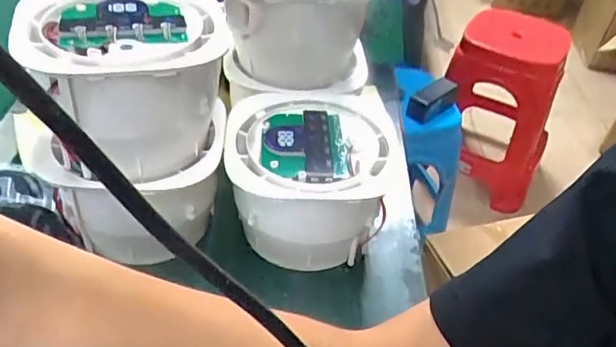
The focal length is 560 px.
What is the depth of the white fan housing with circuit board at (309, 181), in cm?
47.6
